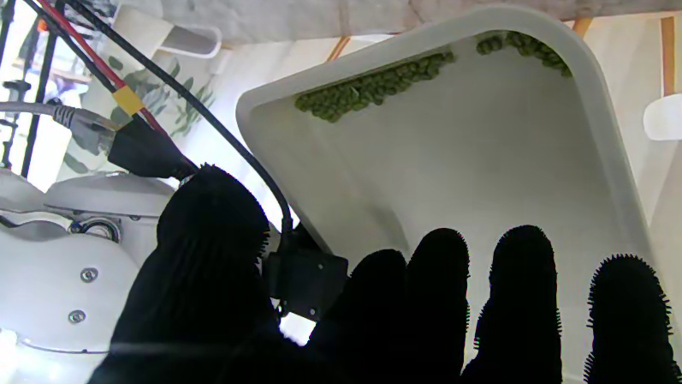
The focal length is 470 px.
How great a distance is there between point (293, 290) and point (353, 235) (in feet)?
0.172

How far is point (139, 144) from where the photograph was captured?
10.30 inches

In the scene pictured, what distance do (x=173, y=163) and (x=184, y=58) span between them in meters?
0.937

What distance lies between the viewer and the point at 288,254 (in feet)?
1.022

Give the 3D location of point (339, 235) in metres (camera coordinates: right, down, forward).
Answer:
(0.000, 0.028, 0.307)

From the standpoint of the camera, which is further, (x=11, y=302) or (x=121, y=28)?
(x=121, y=28)

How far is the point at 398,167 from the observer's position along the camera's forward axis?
0.892 ft

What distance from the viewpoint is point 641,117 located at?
40.3cm

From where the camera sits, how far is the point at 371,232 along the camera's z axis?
0.308m

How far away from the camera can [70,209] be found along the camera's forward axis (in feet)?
0.839

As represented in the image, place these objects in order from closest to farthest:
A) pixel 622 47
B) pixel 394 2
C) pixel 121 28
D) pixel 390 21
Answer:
pixel 622 47, pixel 394 2, pixel 390 21, pixel 121 28

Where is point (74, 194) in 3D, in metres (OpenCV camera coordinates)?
(-0.133, 0.001, 0.256)

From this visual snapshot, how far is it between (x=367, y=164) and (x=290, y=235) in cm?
7.5

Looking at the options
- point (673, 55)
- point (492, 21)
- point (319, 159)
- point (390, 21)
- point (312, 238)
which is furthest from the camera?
point (390, 21)

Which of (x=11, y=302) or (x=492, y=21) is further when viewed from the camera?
(x=11, y=302)

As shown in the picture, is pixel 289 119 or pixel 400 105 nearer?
pixel 400 105

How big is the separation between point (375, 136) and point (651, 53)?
340mm

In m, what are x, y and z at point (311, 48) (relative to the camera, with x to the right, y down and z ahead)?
(-0.048, -0.255, 0.843)

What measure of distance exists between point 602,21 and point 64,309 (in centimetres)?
53.0

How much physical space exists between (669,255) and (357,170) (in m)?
0.265

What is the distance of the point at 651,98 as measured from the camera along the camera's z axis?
1.319ft

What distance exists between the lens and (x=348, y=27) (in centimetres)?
73.0

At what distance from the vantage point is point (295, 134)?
0.281 m
